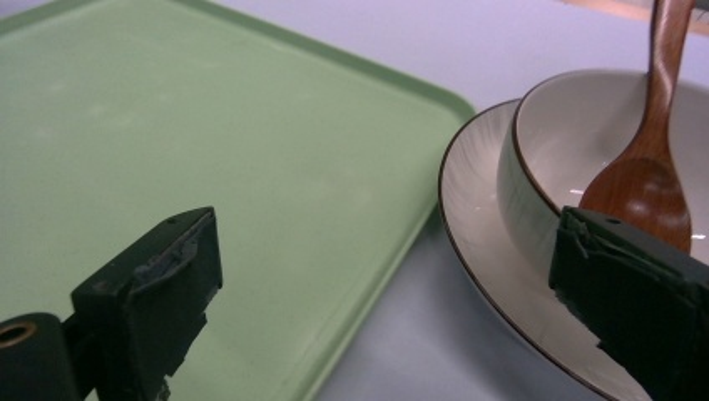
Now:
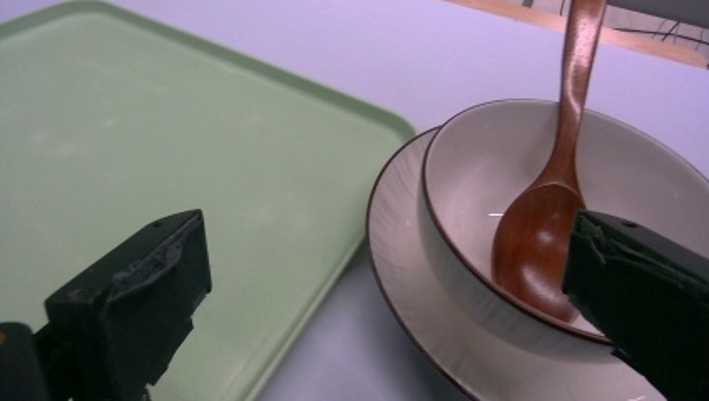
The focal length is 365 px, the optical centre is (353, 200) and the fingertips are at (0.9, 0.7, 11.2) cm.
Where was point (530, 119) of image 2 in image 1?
[614, 90]
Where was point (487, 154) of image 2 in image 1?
[565, 127]
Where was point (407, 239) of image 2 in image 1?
[477, 217]
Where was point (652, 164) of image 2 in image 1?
out of view
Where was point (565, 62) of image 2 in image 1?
[654, 31]
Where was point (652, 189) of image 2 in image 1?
out of view
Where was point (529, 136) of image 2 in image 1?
[610, 108]
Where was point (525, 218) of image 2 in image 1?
[610, 191]
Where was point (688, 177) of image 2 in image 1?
out of view
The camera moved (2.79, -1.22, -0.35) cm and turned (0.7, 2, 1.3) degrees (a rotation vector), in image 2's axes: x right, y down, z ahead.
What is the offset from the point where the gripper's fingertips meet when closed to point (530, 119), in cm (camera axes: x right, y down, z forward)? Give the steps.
In image 1: (614, 90)
Lens distortion: small
Without the rotation = (614, 90) rotated by (-0.7, -2, -1.3) degrees = (592, 92)
Shift in x = 592 - 530 = 62 px
Pixels from centre = 592 - 353 = 239 px
Depth = (focal length · move right - pixels from centre · move ahead) / shift = (365 · 2.79 - 239 · (-0.35)) / 62 = (1018.35 - (-83.65)) / 62 = 1102 / 62 = 17.8 cm
Right of the camera = (x - centre x) · depth / focal length = (530 - 353) · 17.8 / 365 = 8.6 cm
Down from the camera = (y - centre y) · depth / focal length = (119 - 200) · 17.8 / 365 = -4.0 cm
Offset = (right, down, depth) - fingertips = (8.6, -4.0, 17.8) - (0.9, 0.7, 11.2) = (7.7, -4.7, 6.6) cm
Is that point where the fingertips would close? no
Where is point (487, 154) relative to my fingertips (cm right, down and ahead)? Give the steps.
In image 1: (565, 127)
Lens distortion: small
Without the rotation = (565, 127) rotated by (-0.7, -2, -1.3) degrees = (546, 128)
Shift in x = 546 - 487 = 59 px
Pixels from centre = 546 - 353 = 193 px
Depth = (focal length · move right - pixels from centre · move ahead) / shift = (365 · 2.79 - 193 · (-0.35)) / 59 = (1018.35 - (-67.55)) / 59 = 1085.9 / 59 = 18.4 cm
Right of the camera = (x - centre x) · depth / focal length = (487 - 353) · 18.4 / 365 = 6.8 cm
Down from the camera = (y - centre y) · depth / focal length = (154 - 200) · 18.4 / 365 = -2.3 cm
Offset = (right, down, depth) - fingertips = (6.8, -2.3, 18.4) - (0.9, 0.7, 11.2) = (5.9, -3.0, 7.2) cm
Is that point where the fingertips would close? no
